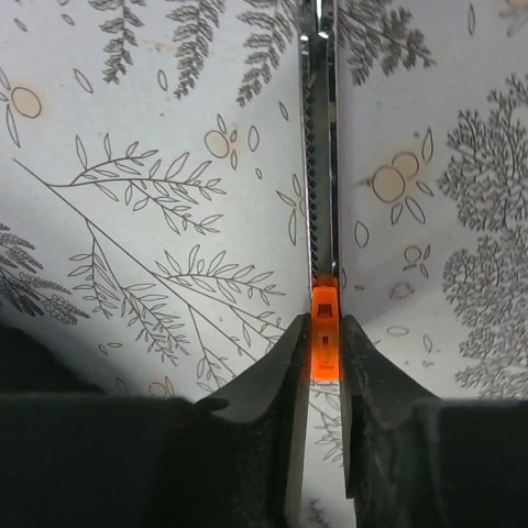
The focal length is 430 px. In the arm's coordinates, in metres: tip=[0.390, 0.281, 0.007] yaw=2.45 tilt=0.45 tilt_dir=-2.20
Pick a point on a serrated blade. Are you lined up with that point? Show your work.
Serrated blade: at (317, 37)
Going straight down, the gripper lands at: (325, 322)
Error right in the picture ~ -0.002 m
Error up in the picture ~ 0.087 m
Picture right, in the arm's axes = (cos(yaw), sin(yaw)) = (cos(2.45), sin(2.45)) = (-0.770, 0.638)
Picture up, in the arm's axes = (-sin(yaw), cos(yaw)) = (-0.638, -0.770)
Move = error right * picture right + error up * picture up = -0.002 * (-0.770, 0.638) + 0.087 * (-0.638, -0.770) = (-0.054, -0.068) m
Goal = tip + move = (0.390, 0.281) + (-0.054, -0.068) = (0.336, 0.213) m
Length of the move = sqrt((-0.054)**2 + (-0.068)**2) = 0.087 m
Lined up (within 0.02 m)? 0.087 >= 0.02, so no
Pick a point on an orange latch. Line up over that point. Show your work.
Orange latch: at (325, 299)
Going straight down, the gripper lands at: (325, 322)
Error right in the picture ~ 0.000 m
Error up in the picture ~ 0.012 m
Picture right, in the arm's axes = (cos(yaw), sin(yaw)) = (cos(2.45), sin(2.45)) = (-0.770, 0.638)
Picture up, in the arm's axes = (-sin(yaw), cos(yaw)) = (-0.638, -0.770)
Move = error right * picture right + error up * picture up = 0.000 * (-0.770, 0.638) + 0.012 * (-0.638, -0.770) = (-0.008, -0.009) m
Goal = tip + move = (0.390, 0.281) + (-0.008, -0.009) = (0.382, 0.272) m
Length of the move = sqrt((-0.008)**2 + (-0.009)**2) = 0.012 m
Lined up before the move (within 0.02 m)? 0.012 < 0.02, so yes
